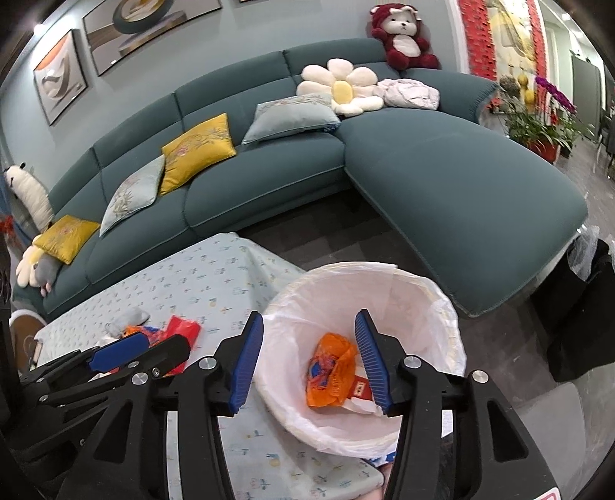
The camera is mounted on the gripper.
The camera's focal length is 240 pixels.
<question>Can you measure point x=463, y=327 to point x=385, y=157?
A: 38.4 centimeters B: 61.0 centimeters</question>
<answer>B</answer>
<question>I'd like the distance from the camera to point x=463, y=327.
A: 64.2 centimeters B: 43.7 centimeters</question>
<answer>A</answer>
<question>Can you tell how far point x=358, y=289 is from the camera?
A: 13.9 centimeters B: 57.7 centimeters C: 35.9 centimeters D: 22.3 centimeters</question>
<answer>C</answer>
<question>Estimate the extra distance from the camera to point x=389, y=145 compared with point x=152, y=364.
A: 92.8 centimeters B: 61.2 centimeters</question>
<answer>B</answer>
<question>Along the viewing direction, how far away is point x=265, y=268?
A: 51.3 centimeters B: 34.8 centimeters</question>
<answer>A</answer>
